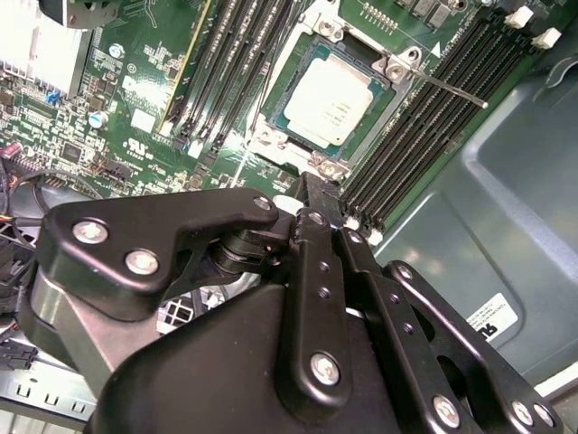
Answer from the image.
Compared with the spot at pixel 480,231, the spot at pixel 141,117 is farther from the lens by 3.7 cm.
The spot at pixel 398,256 is at a depth of 24.5 cm.
From where the picture was taken, the spot at pixel 487,326 is about 15.8 cm away.
Between the spot at pixel 421,174 and the spot at pixel 179,285, the more distant from the lens is the spot at pixel 421,174.
The depth of the spot at pixel 528,272 is 15.2 cm.
